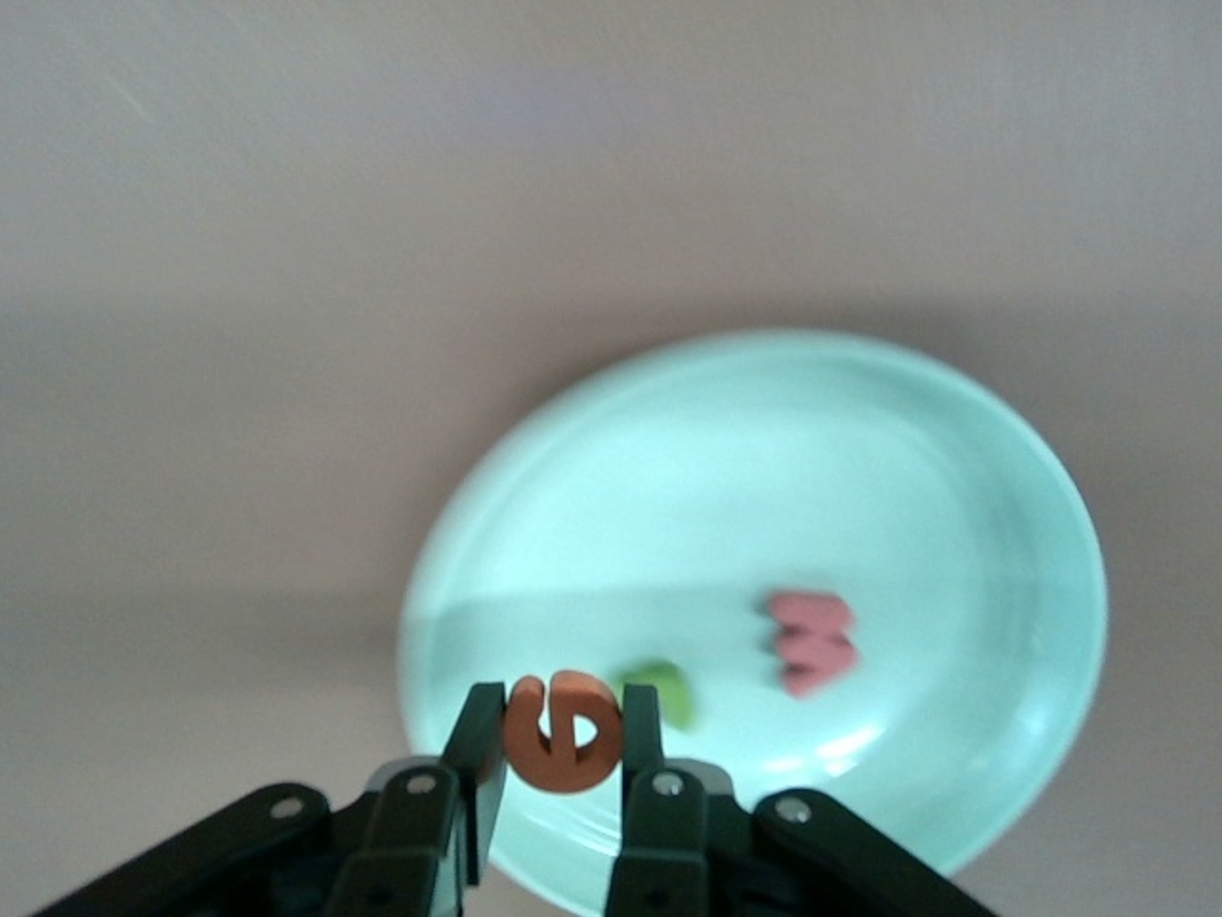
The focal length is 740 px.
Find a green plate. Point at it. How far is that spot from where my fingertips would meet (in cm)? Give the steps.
Where the fingertips would meet: at (567, 730), depth ~ 16.4 cm
Green plate: at (718, 472), depth ~ 20.5 cm
Ahead = object depth - fingertip depth = 20.5 - 16.4 = 4.1 cm
Right of the fingertips ~ 3.9 cm
Down from the fingertips ~ -5.7 cm
Total distance = sqrt(ahead**2 + right**2 + down**2) = sqrt(4.1**2 + 3.9**2 + (-5.7)**2) = 8.0 cm
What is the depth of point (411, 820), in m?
0.109
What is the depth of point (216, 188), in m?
0.181
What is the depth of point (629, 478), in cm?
20.2
